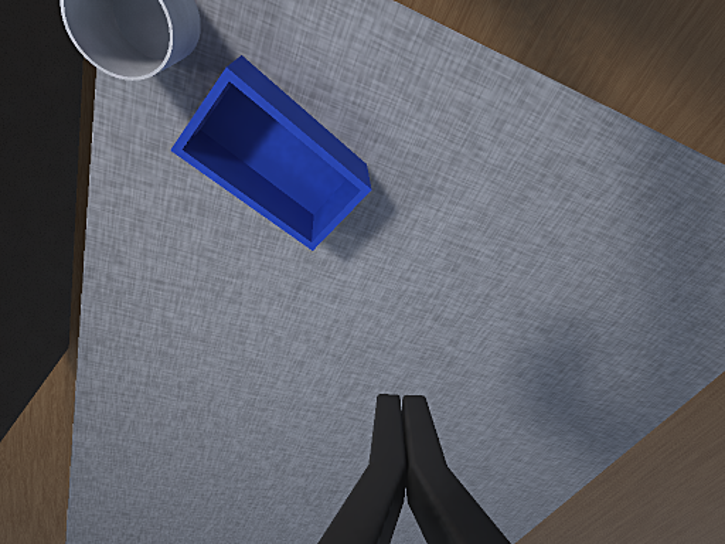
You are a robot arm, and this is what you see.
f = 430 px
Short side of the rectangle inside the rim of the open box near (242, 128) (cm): 7.3
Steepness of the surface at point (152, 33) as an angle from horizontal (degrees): 0
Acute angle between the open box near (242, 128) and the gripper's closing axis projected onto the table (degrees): 41
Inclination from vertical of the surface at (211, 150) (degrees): 0
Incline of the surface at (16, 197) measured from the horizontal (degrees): 90
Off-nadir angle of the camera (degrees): 34
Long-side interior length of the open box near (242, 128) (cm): 14.2
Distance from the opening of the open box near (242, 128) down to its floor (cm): 6.1
